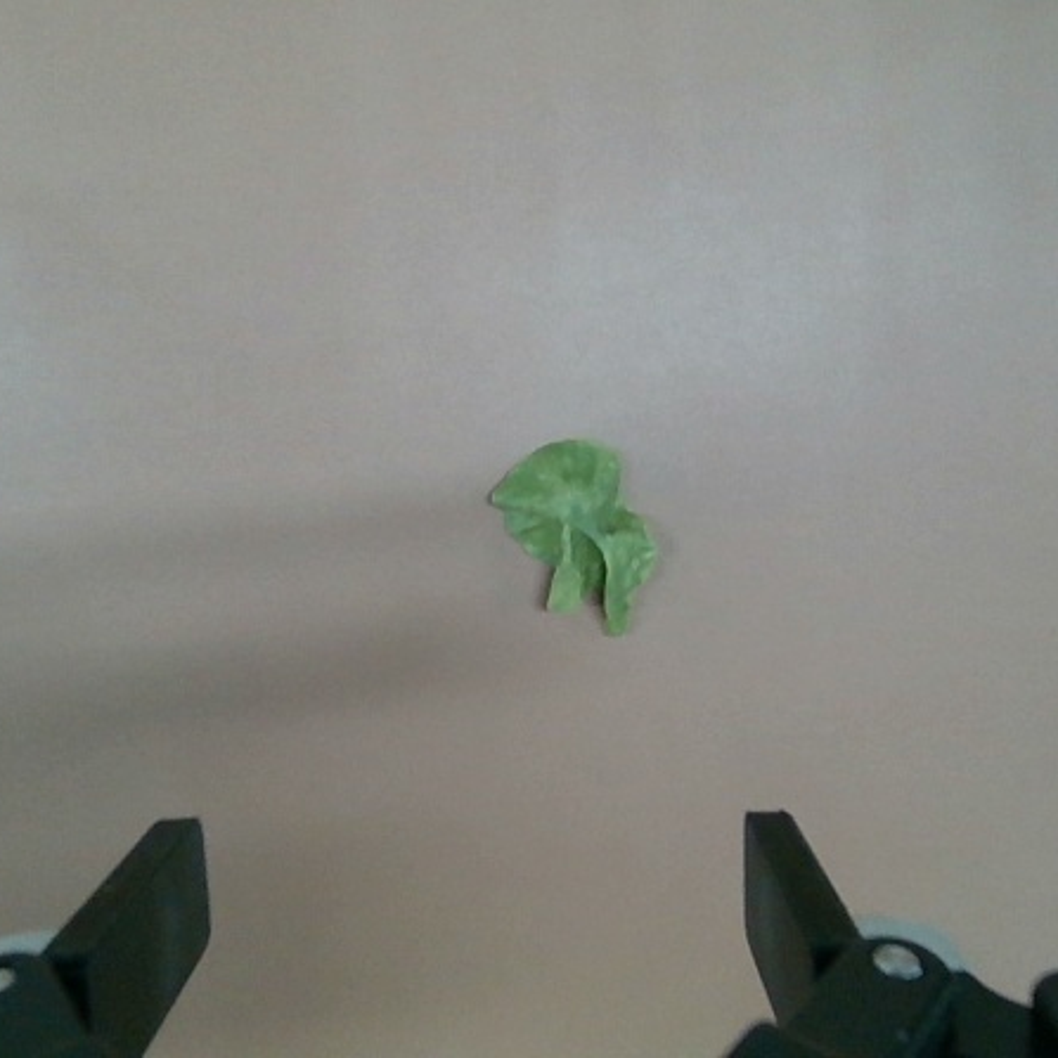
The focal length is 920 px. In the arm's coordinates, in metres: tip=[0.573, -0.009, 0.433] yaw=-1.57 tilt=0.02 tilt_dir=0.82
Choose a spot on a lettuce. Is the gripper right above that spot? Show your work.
Lettuce: pixel (576, 536)
Where the gripper would land: (525, 518)
Gap right in the image ≈ 0.032 m
Gap up in the image ≈ -0.010 m
Image right, in the arm's axes = (cos(yaw), sin(yaw)) = (cos(-1.57), sin(-1.57)) = (0.001, -1.000)
Image up, in the arm's axes = (-sin(yaw), cos(yaw)) = (1.000, 0.001)
Move = gap right · image right + gap up · image up = 0.032 · (0.001, -1.000) + (-0.010) · (1.000, 0.001) = (-0.010, -0.032) m
Target = tip + move = (0.573, -0.009) + (-0.010, -0.032) = (0.563, -0.041) m
Distance to move = √((-0.010)² + (-0.032)²) = 0.034 m
Lined up (within 0.02 m)? 0.034 ≥ 0.02, so no
